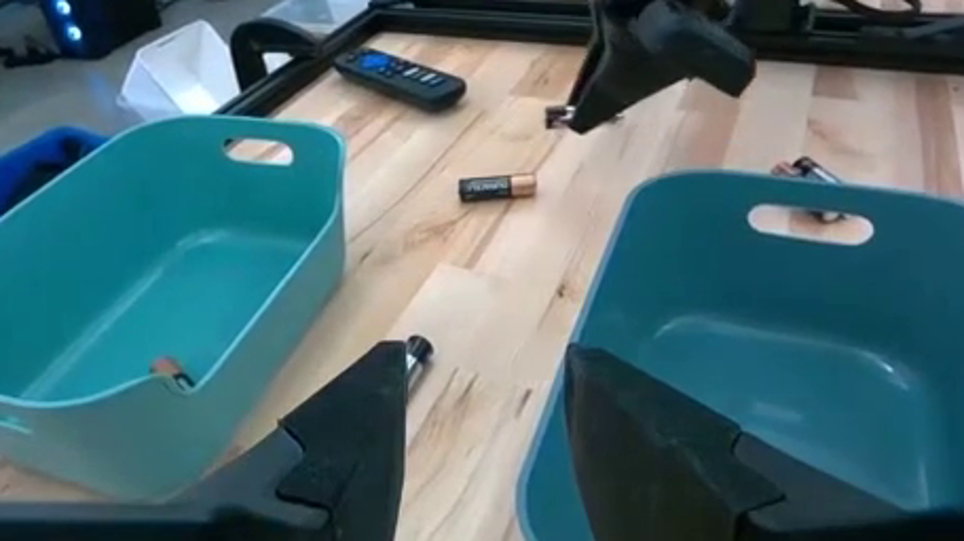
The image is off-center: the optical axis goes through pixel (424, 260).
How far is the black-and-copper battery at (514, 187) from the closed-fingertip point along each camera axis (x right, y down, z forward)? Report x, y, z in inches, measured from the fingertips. (1.8, -2.6, 12.9)
